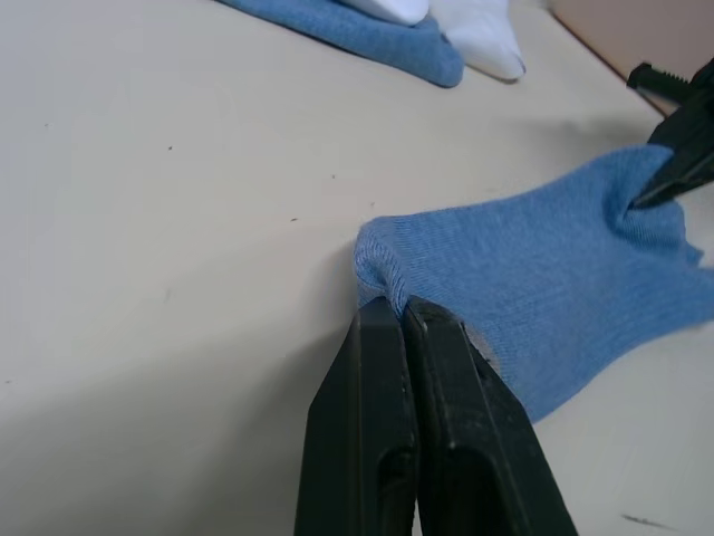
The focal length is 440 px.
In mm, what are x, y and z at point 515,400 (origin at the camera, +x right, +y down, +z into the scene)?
(24, 20, 67)

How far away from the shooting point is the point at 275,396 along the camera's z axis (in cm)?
10.2

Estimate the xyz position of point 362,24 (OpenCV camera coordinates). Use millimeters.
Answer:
(2, -124, 223)

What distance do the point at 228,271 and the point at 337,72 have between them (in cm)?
12.9

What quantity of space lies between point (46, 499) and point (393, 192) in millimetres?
124

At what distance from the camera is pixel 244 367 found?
0.104 m

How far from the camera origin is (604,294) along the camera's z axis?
0.165m

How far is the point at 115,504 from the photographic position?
0.262 feet

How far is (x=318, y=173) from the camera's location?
153 mm

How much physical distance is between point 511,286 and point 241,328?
0.278 ft

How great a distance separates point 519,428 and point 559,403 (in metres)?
0.081

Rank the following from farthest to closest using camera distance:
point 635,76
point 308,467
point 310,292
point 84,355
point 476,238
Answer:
point 635,76, point 476,238, point 310,292, point 84,355, point 308,467

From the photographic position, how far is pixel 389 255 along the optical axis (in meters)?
0.113

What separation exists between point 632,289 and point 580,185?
0.049m

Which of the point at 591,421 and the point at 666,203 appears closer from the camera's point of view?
the point at 591,421

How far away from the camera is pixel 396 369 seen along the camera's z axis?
0.068 meters

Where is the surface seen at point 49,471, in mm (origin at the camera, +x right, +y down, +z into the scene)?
(-56, 37, 79)

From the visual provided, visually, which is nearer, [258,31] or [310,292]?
[310,292]

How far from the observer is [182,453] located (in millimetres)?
89

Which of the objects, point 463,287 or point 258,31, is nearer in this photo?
point 463,287

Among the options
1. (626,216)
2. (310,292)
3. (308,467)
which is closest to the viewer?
(308,467)

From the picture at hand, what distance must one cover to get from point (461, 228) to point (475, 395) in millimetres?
90

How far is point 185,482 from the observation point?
0.282 feet
